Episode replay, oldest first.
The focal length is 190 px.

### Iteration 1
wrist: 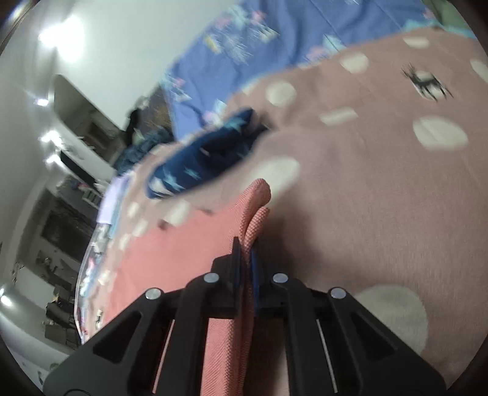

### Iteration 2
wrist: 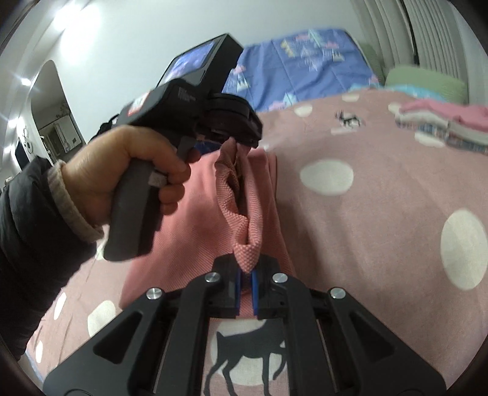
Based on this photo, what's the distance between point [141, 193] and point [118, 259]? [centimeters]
approx. 5.1 centimeters
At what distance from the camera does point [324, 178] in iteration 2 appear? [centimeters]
approx. 21.1 centimeters
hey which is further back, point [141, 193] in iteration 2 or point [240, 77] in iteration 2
point [240, 77] in iteration 2
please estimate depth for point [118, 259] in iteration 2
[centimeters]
approx. 10.2 centimeters
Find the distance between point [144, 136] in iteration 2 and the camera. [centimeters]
approx. 10.7 centimeters
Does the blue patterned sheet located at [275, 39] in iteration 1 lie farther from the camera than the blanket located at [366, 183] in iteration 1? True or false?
true
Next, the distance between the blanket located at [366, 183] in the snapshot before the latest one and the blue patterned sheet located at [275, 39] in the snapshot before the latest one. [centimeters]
approx. 78.4 centimeters
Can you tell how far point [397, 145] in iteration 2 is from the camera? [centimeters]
approx. 19.9 centimeters
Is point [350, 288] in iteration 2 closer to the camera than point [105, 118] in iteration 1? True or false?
true
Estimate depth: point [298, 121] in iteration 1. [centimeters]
approx. 34.0 centimeters
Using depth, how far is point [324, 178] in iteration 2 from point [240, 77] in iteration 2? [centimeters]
approx. 96.0 centimeters
